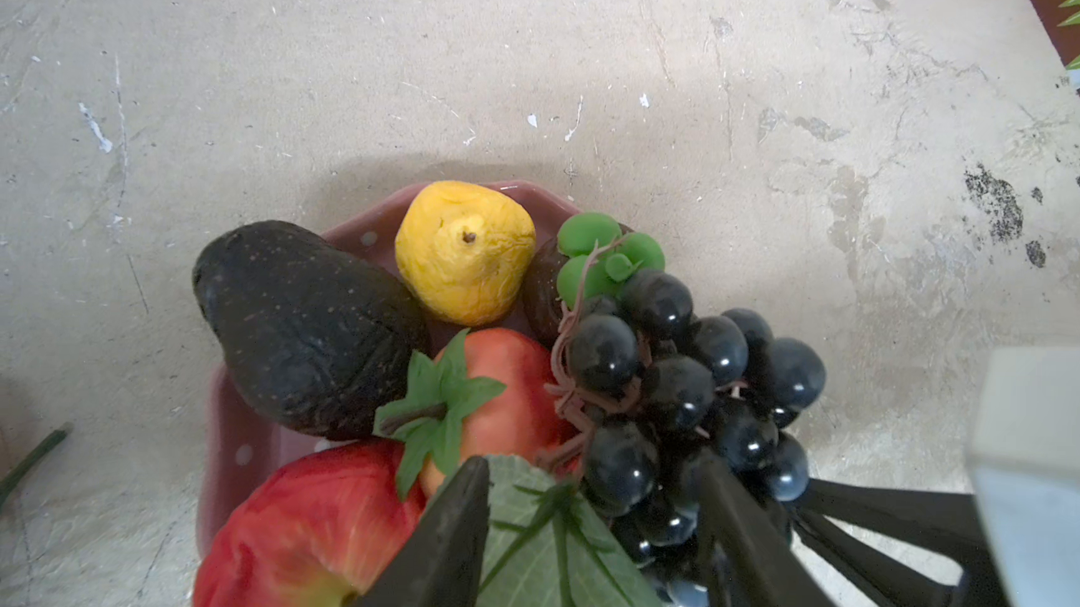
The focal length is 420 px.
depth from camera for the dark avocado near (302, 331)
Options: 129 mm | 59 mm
129 mm
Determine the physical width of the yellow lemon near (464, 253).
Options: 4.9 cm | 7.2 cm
4.9 cm
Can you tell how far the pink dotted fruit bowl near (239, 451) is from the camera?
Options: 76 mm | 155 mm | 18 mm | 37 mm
155 mm
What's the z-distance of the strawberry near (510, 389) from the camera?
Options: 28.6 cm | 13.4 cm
13.4 cm
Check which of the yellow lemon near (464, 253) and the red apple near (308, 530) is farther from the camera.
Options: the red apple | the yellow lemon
the yellow lemon
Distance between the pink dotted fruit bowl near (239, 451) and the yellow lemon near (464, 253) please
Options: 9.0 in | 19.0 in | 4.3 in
4.3 in
